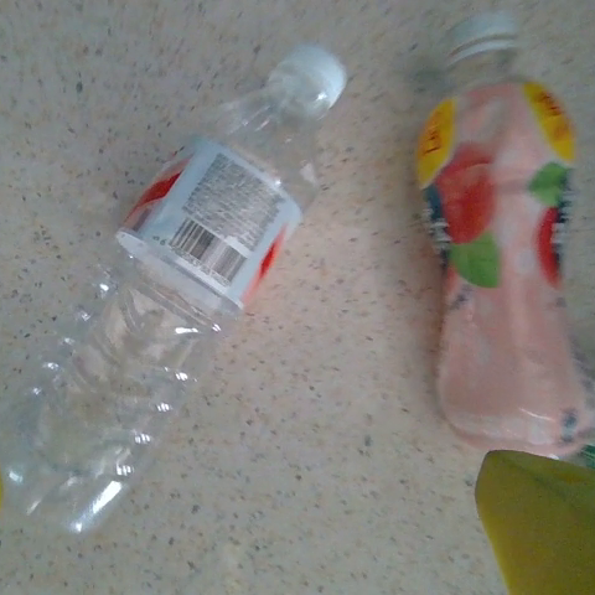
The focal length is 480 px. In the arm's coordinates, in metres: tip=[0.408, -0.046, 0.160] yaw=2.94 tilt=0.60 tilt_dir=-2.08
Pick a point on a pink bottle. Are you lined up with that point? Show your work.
Pink bottle: pixel (495, 155)
Where the gripper would land if it went straight down: (175, 393)
Error right in the image ~ 0.131 m
Error up in the image ~ 0.106 m
Image right, in the arm's axes = (cos(yaw), sin(yaw)) = (cos(2.94), sin(2.94)) = (-0.980, 0.200)
Image up, in the arm's axes = (-sin(yaw), cos(yaw)) = (-0.200, -0.980)
Move = error right * image right + error up * image up = 0.131 * (-0.980, 0.200) + 0.106 * (-0.200, -0.980) = (-0.150, -0.078) m
Target = tip + move = (0.408, -0.046) + (-0.150, -0.078) = (0.258, -0.124) m
Distance to move = sqrt((-0.150)**2 + (-0.078)**2) = 0.169 m
Lined up (within 0.02 m)? 0.169 >= 0.02, so no
